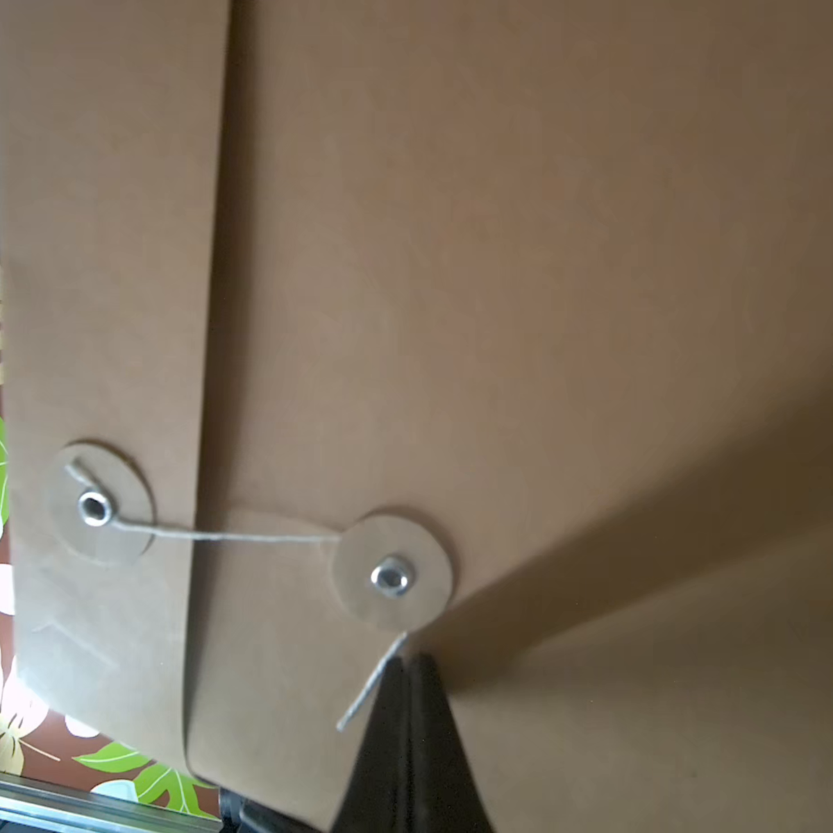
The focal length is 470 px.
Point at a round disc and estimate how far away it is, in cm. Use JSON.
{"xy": [383, 536], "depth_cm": 8.6}
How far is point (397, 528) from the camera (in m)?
0.086
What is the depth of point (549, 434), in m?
0.076
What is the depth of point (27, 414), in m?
0.094
